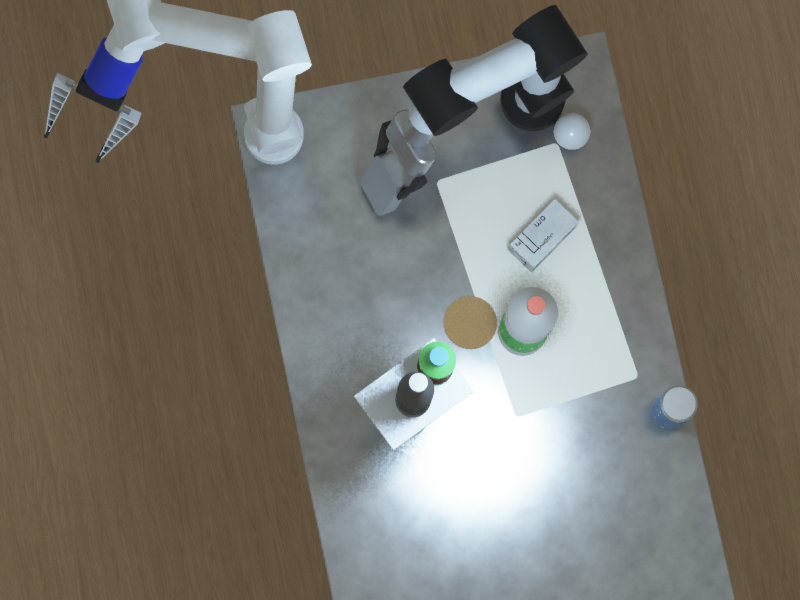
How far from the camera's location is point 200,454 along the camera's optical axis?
5.755 meters

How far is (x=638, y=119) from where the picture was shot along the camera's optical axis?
5.903 metres

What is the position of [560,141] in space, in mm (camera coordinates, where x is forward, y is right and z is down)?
(4890, 292, -288)

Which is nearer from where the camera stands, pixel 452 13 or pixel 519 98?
pixel 519 98

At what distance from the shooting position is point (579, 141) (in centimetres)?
488.2

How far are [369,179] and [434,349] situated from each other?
54.7 centimetres

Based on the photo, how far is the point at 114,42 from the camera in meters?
4.365

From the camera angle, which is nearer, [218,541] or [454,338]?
[454,338]

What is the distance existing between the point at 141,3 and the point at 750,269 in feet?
6.488

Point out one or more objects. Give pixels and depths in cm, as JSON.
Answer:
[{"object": "box", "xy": [543, 235], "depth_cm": 485.2}, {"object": "bottle", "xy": [527, 321], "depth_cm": 460.9}]

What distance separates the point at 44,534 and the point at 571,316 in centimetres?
143.2

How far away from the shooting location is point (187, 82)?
588.3 centimetres

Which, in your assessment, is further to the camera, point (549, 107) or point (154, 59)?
point (154, 59)

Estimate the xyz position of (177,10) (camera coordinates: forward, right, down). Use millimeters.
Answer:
(4321, -357, -465)

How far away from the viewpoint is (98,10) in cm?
590.2

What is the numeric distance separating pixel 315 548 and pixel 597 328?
111.3 cm

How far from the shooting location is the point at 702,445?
19.009 feet

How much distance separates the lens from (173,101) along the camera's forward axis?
587.5 centimetres
